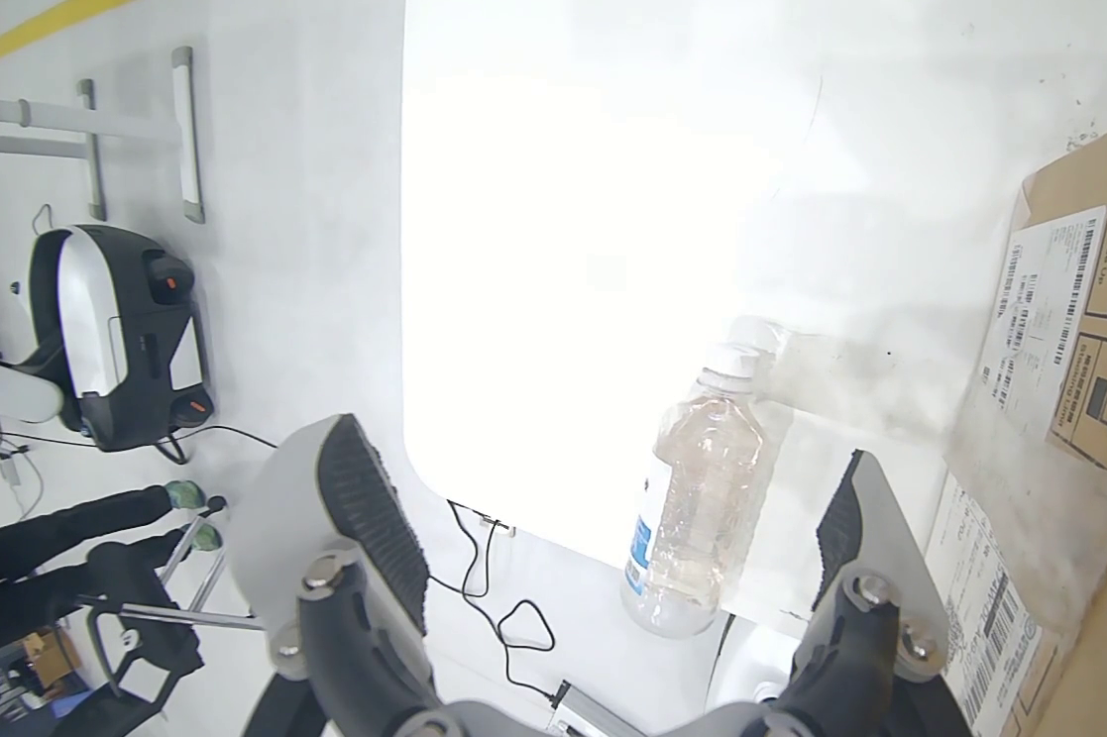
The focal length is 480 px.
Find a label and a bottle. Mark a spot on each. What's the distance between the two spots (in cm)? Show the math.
Label: pixel (659, 473), depth: about 27.0 cm
Bottle: pixel (694, 531), depth: about 28.1 cm
Offset in the image plane: about 4.2 cm
Depth offset = 28.1 - 27.0 = 1.1 cm
Straight-line distance = sqrt(offset in the image plane^2 + depth offset^2) = sqrt(4.2^2 + 1.1^2) = 4.3 cm
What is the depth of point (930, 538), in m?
0.27
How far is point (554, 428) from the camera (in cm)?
35.6
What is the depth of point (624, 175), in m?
0.28
